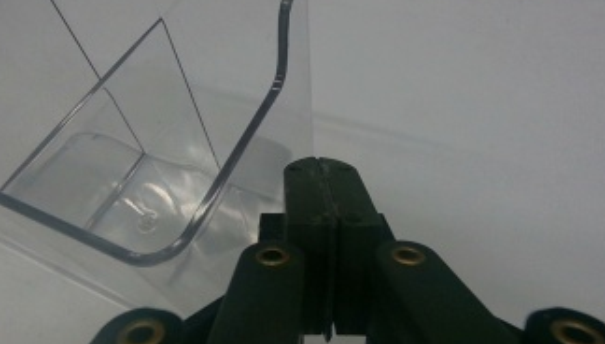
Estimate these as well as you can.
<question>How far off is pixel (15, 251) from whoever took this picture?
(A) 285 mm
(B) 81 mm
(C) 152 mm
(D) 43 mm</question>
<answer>C</answer>
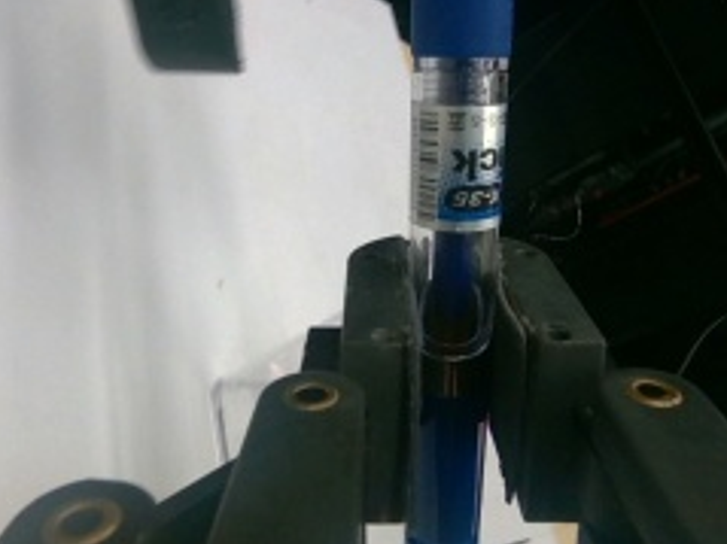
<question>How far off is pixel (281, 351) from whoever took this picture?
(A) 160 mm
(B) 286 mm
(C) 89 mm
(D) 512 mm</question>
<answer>B</answer>
